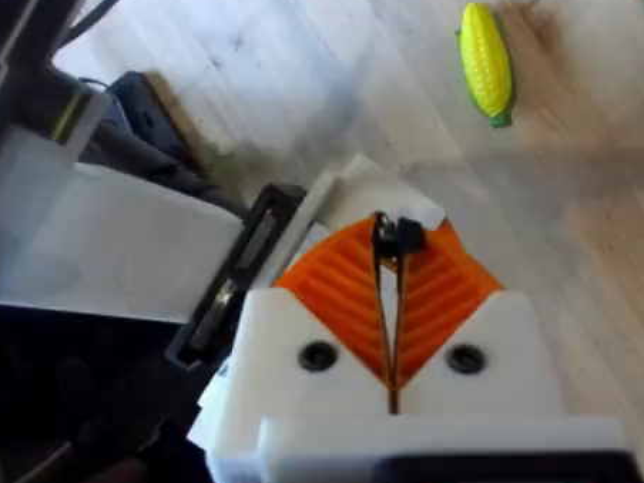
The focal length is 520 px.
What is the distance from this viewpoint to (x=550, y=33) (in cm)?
39.0

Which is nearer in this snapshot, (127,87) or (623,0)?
(623,0)

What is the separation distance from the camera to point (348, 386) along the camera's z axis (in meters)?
0.118

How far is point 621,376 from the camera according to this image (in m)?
0.395

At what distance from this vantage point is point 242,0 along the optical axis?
455 millimetres

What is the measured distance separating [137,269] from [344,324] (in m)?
0.124

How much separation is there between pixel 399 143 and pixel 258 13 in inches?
6.54

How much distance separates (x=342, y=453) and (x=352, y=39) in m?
0.395

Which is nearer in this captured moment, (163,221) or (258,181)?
(163,221)

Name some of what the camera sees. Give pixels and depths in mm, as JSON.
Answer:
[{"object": "yellow vegetable", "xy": [485, 59], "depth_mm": 370}, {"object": "small black screw", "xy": [398, 237], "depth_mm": 177}]

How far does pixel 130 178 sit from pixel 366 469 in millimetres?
169

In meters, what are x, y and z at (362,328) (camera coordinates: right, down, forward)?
(0.011, 0.024, 0.144)

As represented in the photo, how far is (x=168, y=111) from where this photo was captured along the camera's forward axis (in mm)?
485

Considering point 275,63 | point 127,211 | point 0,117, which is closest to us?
point 0,117

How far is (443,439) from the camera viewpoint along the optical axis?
0.096 m

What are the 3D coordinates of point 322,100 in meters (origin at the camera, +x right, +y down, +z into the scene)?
(0.001, -0.120, 0.442)

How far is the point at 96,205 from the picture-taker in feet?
0.688

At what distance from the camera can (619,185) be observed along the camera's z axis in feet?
1.260
